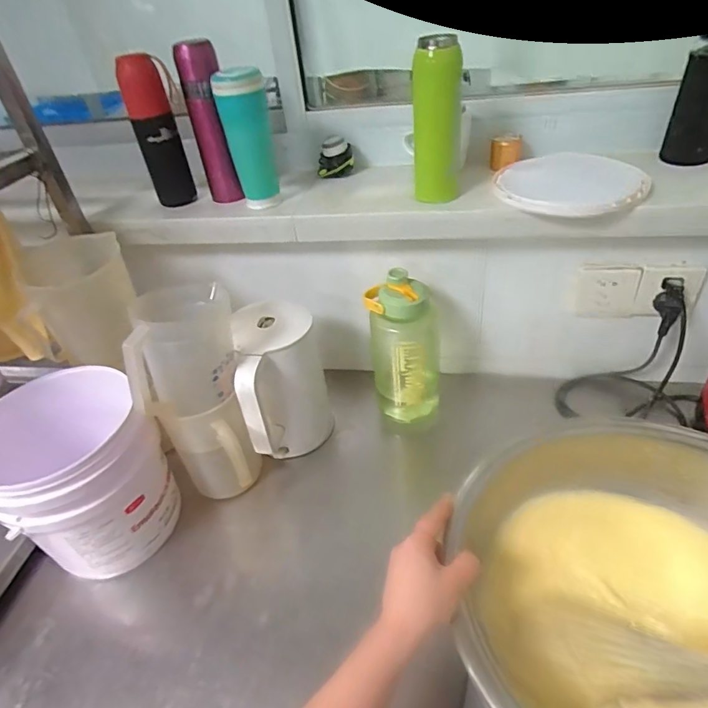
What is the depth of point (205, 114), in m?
0.74
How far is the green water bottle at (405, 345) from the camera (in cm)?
81.6
